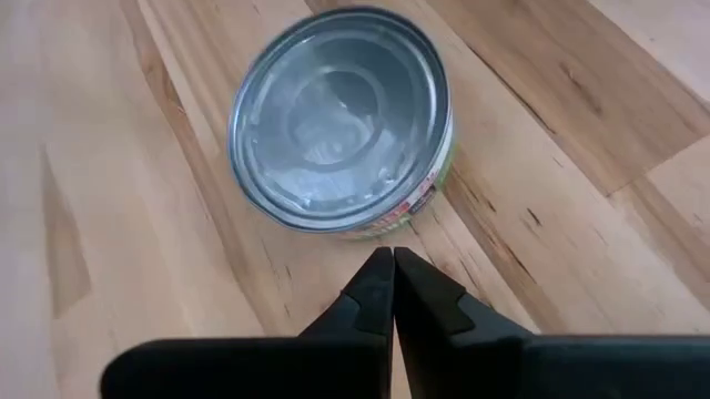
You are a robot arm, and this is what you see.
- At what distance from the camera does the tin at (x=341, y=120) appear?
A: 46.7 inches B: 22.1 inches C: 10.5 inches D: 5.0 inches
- D
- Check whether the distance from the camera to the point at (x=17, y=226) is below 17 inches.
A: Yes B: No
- A
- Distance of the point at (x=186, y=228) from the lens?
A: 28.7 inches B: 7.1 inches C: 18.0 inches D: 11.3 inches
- B
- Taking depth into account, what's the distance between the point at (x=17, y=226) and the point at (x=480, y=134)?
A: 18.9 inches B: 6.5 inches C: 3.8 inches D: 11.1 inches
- D
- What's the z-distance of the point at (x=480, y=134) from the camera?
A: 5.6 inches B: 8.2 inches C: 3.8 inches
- A
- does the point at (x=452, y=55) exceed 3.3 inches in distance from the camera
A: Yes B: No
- A
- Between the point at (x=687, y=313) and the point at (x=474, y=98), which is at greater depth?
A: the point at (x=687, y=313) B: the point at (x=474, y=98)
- B
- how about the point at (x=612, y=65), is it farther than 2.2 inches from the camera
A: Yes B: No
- A
